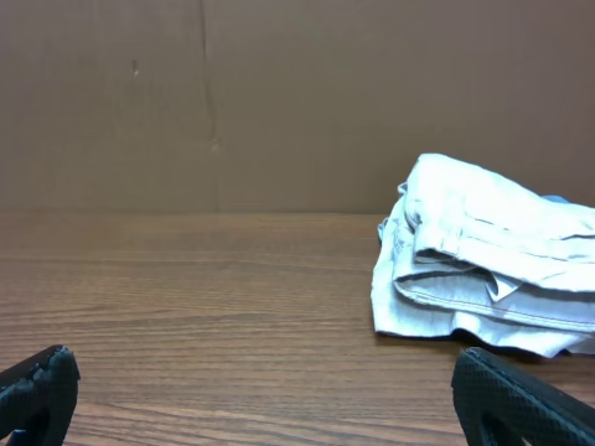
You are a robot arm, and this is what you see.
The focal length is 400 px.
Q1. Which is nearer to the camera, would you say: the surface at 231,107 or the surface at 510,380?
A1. The surface at 510,380 sits closer.

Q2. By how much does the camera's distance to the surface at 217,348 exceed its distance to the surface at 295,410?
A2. The surface at 217,348 is 5.8 centimeters farther back.

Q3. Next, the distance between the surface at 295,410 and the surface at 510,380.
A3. I get 25.6 centimeters.

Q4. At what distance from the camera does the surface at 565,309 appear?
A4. That's 31.8 centimeters.

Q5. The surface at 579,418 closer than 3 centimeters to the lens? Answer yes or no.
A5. no

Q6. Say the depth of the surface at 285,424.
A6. Around 29.3 centimeters.

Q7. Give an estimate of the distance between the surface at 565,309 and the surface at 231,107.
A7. I'd say 44.3 centimeters.

